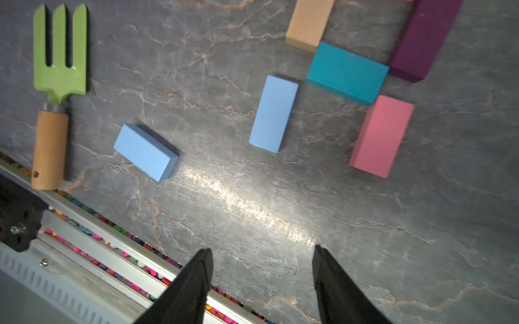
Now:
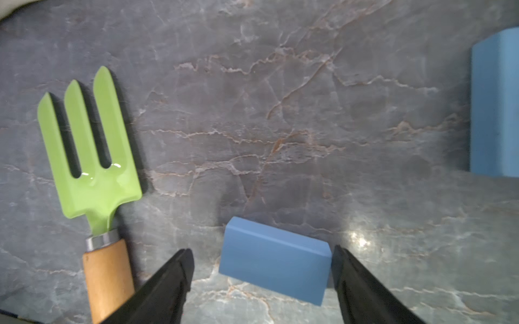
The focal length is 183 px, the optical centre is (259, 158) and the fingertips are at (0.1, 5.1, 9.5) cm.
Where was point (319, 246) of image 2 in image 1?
[171, 155]
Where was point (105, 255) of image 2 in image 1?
[52, 116]
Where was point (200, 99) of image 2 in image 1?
[134, 49]
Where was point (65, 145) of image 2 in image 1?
[46, 43]
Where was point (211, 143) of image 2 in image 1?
[134, 78]
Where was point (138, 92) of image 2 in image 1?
[101, 30]
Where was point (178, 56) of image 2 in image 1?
[129, 18]
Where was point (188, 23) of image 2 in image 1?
[140, 2]
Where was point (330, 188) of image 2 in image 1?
[187, 127]
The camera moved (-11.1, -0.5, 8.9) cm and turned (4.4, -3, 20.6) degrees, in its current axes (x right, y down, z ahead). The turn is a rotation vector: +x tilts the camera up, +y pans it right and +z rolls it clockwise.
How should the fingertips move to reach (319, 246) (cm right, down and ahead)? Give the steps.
Match in image 1: (171, 155)
Lens distortion: small
With the camera's turn undone = (171, 155) rotated by (-4.4, 3, -20.6) degrees = (189, 198)
Shift in x = 189 - 319 = -130 px
Pixels from centre = 189 - 259 = -70 px
Depth = (focal length * move right - pixels from centre * move ahead) / shift = (183 * (-11.1) - (-70) * 8.9) / (-130) = (-2031.3 - (-623)) / (-130) = -1408.3 / (-130) = 10.8 cm
Right of the camera ≈ 3.5 cm
Down from the camera ≈ 4.9 cm
Offset = (right, down, depth) - fingertips = (3.5, 4.9, 10.8) - (0.1, 5.1, 9.5) = (3.4, -0.2, 1.3) cm
If I closed now, would that point be between the fingertips? maybe
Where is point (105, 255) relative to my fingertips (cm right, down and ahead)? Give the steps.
Match in image 1: (52, 116)
Lens distortion: small, but non-square pixels can throw off triangulation
Estimated depth ≈ 11.2 cm
Right of the camera ≈ -9.5 cm
Down from the camera ≈ 5.6 cm
Offset = (right, down, depth) - fingertips = (-9.5, 5.6, 11.2) - (0.1, 5.1, 9.5) = (-9.6, 0.5, 1.7) cm
If I closed now, would that point be between the fingertips? no
